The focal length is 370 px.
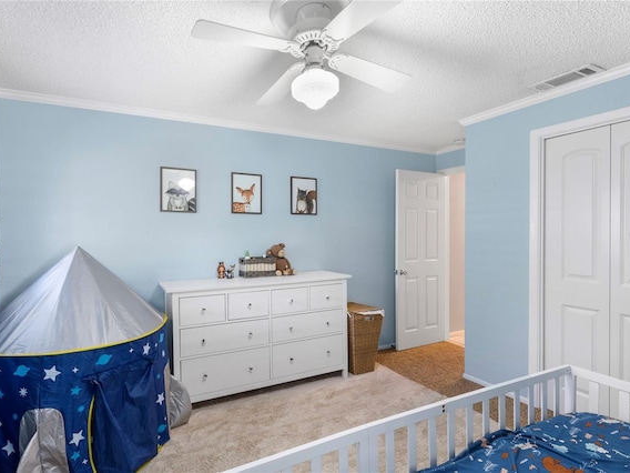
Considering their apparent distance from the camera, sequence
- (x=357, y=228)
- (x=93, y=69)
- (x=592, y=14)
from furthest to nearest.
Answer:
(x=357, y=228)
(x=93, y=69)
(x=592, y=14)

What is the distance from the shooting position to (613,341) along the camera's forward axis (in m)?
2.40

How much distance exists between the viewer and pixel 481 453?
1.33 metres

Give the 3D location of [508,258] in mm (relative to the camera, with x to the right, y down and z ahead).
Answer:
(1562, 174, 2983)

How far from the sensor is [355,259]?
4.05 metres

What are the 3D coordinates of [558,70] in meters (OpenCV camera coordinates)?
(1.52, -1.04, 2.31)

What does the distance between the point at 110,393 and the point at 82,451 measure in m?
0.29

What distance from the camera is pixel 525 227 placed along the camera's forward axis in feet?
9.38

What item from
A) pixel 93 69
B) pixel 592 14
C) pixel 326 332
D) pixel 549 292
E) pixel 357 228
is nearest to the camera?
pixel 592 14

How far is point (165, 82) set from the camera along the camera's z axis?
96.1 inches

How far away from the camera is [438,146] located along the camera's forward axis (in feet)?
14.1

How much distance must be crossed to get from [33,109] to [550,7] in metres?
3.24

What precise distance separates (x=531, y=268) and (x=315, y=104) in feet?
7.14

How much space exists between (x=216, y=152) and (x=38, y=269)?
1.61 metres

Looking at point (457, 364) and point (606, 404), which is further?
point (457, 364)

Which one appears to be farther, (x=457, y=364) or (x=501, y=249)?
(x=457, y=364)

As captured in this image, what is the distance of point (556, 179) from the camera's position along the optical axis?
2.69 m

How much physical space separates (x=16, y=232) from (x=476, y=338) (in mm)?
3712

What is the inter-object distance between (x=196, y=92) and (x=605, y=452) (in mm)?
2897

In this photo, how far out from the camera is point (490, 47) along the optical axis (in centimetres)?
201

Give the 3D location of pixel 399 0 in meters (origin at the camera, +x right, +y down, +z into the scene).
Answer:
(0.28, -0.77, 1.21)

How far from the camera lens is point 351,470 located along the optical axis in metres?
2.06

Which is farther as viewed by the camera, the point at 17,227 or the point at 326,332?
the point at 326,332
